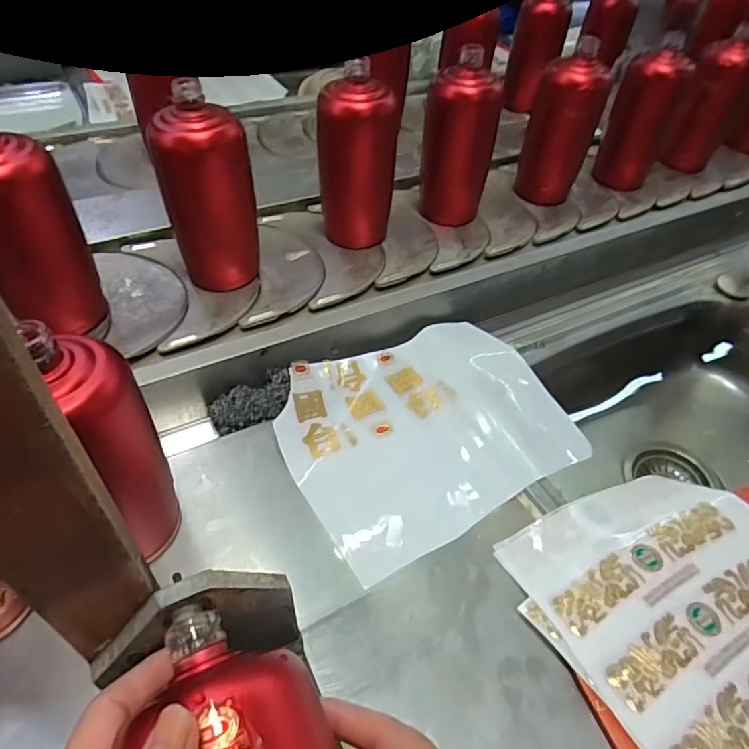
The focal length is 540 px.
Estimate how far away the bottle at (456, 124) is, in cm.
62.6
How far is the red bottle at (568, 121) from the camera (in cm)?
68.2
